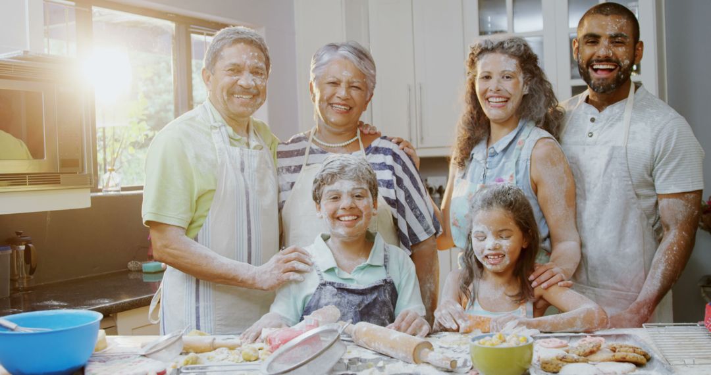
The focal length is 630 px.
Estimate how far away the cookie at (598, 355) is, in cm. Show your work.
Edges: (587, 356), (613, 354)
Real size ≈ 5.0 cm
Apparent size = sqrt((613 - 587)^2 + (356 - 354)^2) = 26 px
Distance from the camera = focal length * real size / apparent size = 630 * 5.0 / 26 = 121.2 cm
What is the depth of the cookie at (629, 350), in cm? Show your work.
Edges: (608, 346), (651, 356)
Real size ≈ 8.5 cm
Apparent size = sqrt((651 - 608)^2 + (356 - 346)^2) = 44 px
Distance from the camera = focal length * real size / apparent size = 630 * 8.5 / 44 = 121.7 cm
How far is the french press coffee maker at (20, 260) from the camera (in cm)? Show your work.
Edges: (21, 230), (24, 289)
Real size ≈ 22.5 cm
Apparent size = sqrt((24 - 21)^2 + (289 - 230)^2) = 59 px
Distance from the camera = focal length * real size / apparent size = 630 * 22.5 / 59 = 240.3 cm
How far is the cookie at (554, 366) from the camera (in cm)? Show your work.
Edges: (539, 362), (562, 367)
Real size ≈ 4.3 cm
Apparent size = sqrt((562 - 539)^2 + (367 - 362)^2) = 24 px
Distance from the camera = focal length * real size / apparent size = 630 * 4.3 / 24 = 112.9 cm
